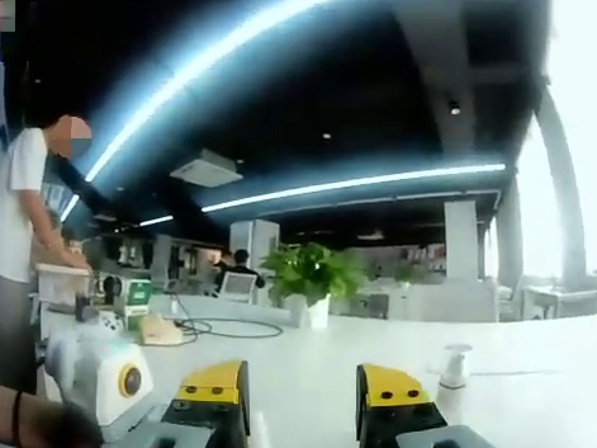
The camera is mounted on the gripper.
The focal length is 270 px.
Q: Give me the range from the camera to the potted plant located at (x=307, y=273).
[A] 655 centimeters [B] 89 centimeters [C] 173 centimeters [D] 337 centimeters
A: [B] 89 centimeters
Q: Give me the range from the camera to point (x=233, y=291).
[A] 1088 centimeters [B] 321 centimeters [C] 174 centimeters [D] 590 centimeters
A: [B] 321 centimeters
Q: Give me the range from the camera to point (x=399, y=103).
[A] 145 centimeters [B] 242 centimeters
A: [B] 242 centimeters
Q: Give me the range from the camera to point (x=439, y=263).
[A] 443 centimeters [B] 934 centimeters
A: [A] 443 centimeters
Q: Give me the range from the camera to point (x=159, y=141).
[A] 315 centimeters [B] 36 centimeters [C] 74 centimeters [D] 153 centimeters
A: [A] 315 centimeters
Q: Give me the range from the camera to point (x=159, y=232).
[A] 511 centimeters [B] 258 centimeters
A: [A] 511 centimeters
